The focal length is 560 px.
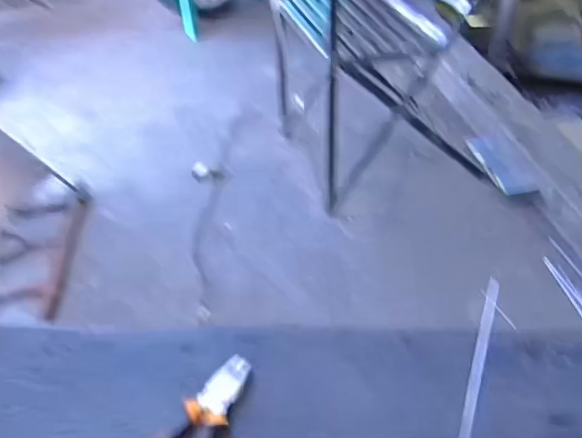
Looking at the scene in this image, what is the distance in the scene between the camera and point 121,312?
126.5 cm

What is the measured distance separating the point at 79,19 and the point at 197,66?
65.1 cm

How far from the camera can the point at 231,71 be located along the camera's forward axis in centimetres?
214.4

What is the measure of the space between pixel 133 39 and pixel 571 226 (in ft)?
6.02

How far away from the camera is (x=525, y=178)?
1.42 metres

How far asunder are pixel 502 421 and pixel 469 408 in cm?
11.2

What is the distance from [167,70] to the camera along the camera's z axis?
2.19 meters

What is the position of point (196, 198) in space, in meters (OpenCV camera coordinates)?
(-0.247, -0.055, 1.526)

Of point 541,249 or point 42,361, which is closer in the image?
point 42,361

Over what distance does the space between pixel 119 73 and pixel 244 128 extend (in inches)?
28.17

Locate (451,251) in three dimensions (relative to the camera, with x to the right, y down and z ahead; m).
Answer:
(0.434, 0.085, 1.449)

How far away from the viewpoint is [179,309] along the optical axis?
126.6 centimetres

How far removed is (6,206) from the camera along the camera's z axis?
57.72 inches

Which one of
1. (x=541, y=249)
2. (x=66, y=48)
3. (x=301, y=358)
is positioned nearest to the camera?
(x=301, y=358)

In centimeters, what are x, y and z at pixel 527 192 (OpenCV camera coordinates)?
(62.1, -7.1, 140.0)

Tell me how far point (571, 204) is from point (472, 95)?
0.53 m

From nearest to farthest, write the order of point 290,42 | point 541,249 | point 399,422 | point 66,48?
point 399,422 → point 541,249 → point 290,42 → point 66,48

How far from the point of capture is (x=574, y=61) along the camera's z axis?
216.5cm

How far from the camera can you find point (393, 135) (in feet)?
4.65

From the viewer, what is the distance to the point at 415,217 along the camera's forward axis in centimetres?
144.8

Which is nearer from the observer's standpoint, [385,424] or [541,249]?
[385,424]

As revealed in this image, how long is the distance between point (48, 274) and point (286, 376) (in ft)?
2.99

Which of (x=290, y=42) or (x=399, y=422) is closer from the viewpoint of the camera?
(x=399, y=422)
